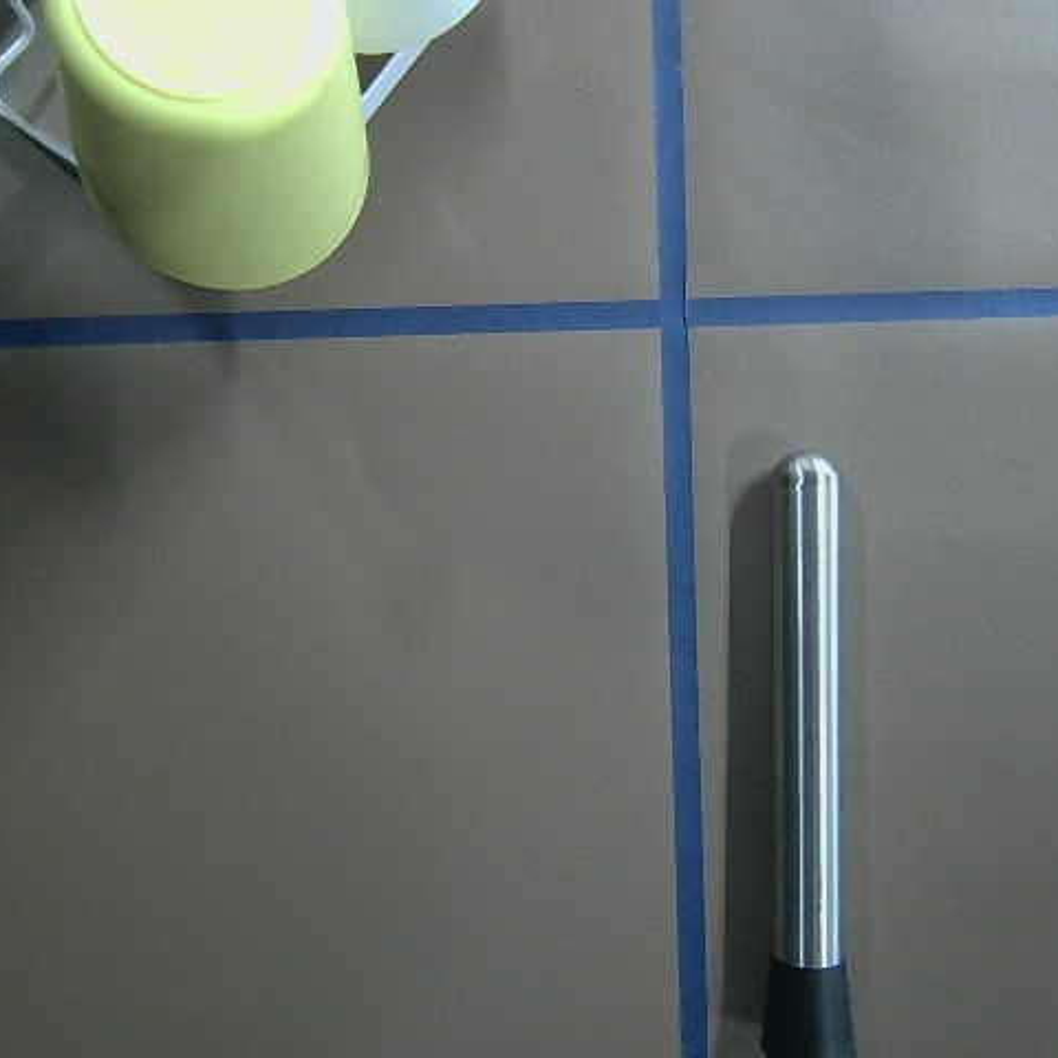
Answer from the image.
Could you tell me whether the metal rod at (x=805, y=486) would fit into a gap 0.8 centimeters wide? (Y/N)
N

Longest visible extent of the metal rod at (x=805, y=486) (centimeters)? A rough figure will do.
17 centimeters

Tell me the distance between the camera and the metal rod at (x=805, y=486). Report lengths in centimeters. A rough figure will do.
34 centimeters

